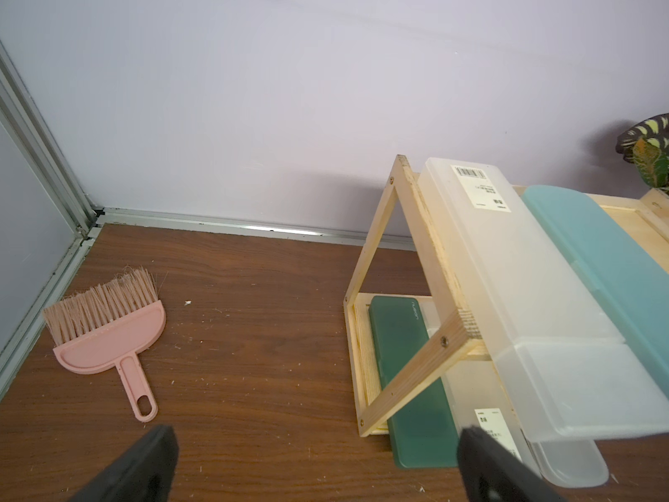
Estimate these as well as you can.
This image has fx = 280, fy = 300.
1. I wonder if the spot at pixel column 42, row 443 is further away from the camera than the pink brush located at column 107, row 339. (Y/N)
N
2. how far away is the spot at pixel column 403, row 75 from the camera in this shot
around 14.9 inches
3. How far back from the lens is the spot at pixel column 146, row 115?
around 15.1 inches
4. Depth of the spot at pixel column 346, row 411 from the viewer?
around 13.3 inches
5. Hey, which is nearer the camera, the spot at pixel column 181, row 108 or the spot at pixel column 392, row 475?
the spot at pixel column 392, row 475
6. Range to the spot at pixel column 500, row 98?
around 16.2 inches
